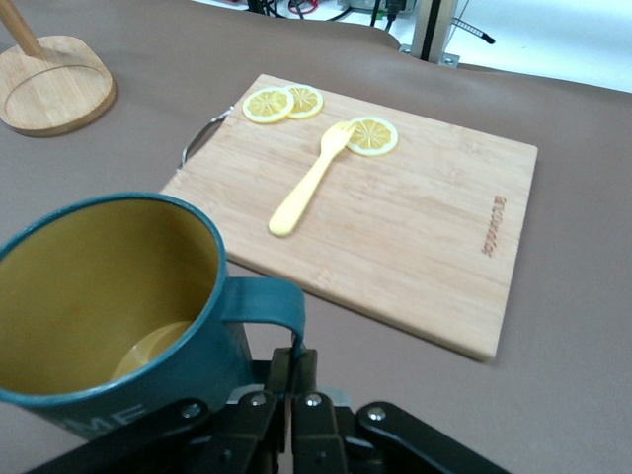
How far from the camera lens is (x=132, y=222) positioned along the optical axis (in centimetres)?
15.6

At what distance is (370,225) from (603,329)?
206 mm

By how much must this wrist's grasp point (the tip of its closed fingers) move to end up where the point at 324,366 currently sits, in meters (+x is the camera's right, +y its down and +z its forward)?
(0.014, 0.035, 0.132)

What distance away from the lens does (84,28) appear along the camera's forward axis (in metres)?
0.581

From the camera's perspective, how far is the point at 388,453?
101mm

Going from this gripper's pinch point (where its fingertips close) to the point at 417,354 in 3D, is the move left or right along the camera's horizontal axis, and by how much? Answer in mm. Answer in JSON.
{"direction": "right", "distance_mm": 87}

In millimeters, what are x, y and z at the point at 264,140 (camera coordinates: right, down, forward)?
(-59, -108, 410)

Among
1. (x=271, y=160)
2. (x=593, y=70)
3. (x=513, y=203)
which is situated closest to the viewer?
(x=513, y=203)

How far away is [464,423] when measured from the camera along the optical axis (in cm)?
27.2

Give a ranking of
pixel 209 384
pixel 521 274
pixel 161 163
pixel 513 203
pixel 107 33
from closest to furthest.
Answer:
pixel 209 384
pixel 521 274
pixel 513 203
pixel 161 163
pixel 107 33

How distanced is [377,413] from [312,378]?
0.112 feet

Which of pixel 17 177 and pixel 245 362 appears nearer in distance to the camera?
pixel 245 362

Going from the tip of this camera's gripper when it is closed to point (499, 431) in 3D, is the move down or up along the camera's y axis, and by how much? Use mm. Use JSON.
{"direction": "down", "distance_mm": 72}

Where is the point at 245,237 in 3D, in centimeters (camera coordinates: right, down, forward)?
(-6.6, -0.3, 34.4)

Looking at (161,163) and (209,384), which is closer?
(209,384)

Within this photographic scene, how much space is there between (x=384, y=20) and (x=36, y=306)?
60.9 centimetres

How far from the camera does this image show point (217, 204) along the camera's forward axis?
1.195ft

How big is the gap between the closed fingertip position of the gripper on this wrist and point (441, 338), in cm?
16.6

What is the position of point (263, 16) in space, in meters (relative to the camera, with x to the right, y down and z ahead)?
(-0.086, -0.345, 0.583)

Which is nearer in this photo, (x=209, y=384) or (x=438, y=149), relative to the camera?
(x=209, y=384)

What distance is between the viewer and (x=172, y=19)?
1.928ft

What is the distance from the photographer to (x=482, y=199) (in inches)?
14.20

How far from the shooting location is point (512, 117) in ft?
1.433

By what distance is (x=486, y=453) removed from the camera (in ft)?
0.857

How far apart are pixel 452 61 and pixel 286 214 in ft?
1.077

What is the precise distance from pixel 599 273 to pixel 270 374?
328 millimetres

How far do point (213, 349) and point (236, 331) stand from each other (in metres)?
0.019
